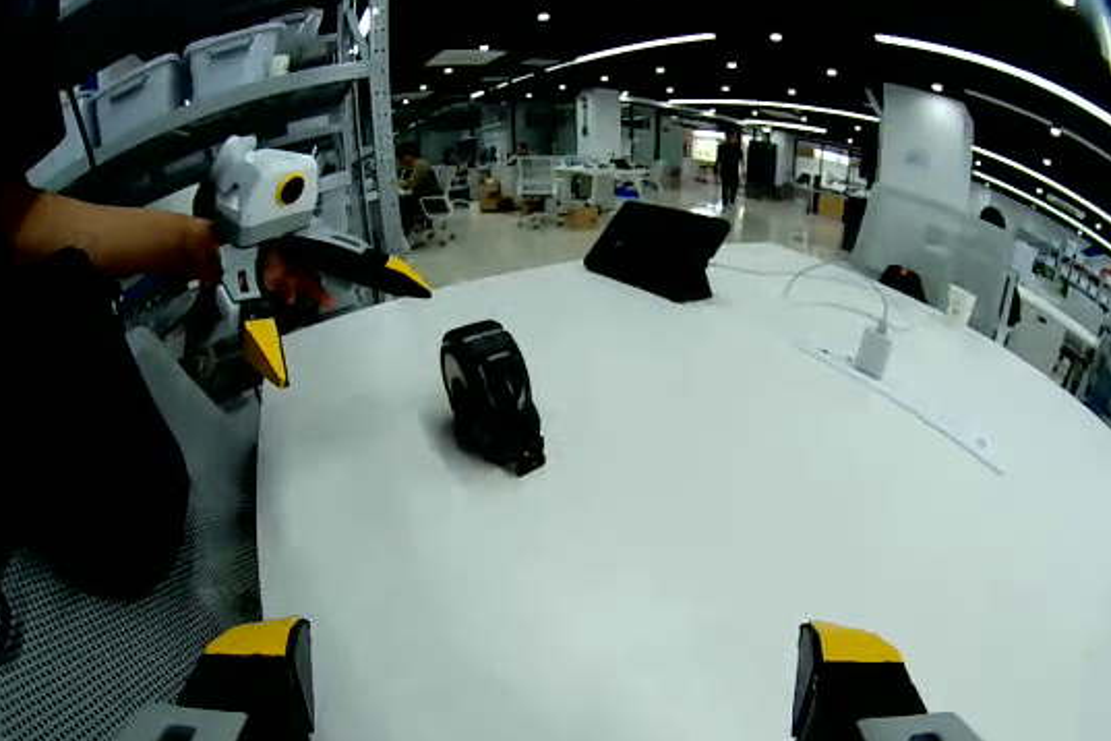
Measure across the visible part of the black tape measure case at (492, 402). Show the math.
Physical span ≈ 10.4 cm
Edges: (474, 322), (507, 468)
Span in the image = √((507 − 474)² + (468 − 322)²) = 150 px
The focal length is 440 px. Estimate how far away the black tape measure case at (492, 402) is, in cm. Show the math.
Depth = focal length × physical span ÷ span in the image = 440 × 10.4 ÷ 150 = 30.5 cm
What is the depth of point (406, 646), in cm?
19.0
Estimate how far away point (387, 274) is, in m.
0.312
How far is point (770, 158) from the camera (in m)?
4.363
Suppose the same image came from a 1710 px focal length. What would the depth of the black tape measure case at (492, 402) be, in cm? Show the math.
Depth = focal length × physical span ÷ span in the image = 1710 × 10.4 ÷ 150 = 118.6 cm
